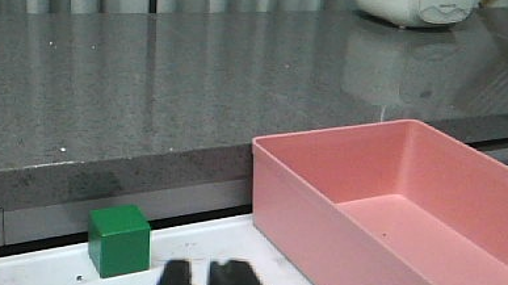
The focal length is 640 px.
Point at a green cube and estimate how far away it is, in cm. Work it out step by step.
Pixel: (118, 229)
Opposite edges: (114, 206), (125, 273)
Size in pixels = √((125 - 114)² + (273 - 206)²) = 68 px
Physical size ≈ 6.5 cm
Depth = focal length × physical size / size in pixels = 640 × 6.5 / 68 = 61.2 cm
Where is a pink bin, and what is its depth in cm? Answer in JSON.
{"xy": [481, 277], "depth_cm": 67.2}
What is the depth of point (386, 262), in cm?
51.7
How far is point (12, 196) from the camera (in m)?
0.612
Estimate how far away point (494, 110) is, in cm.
89.4
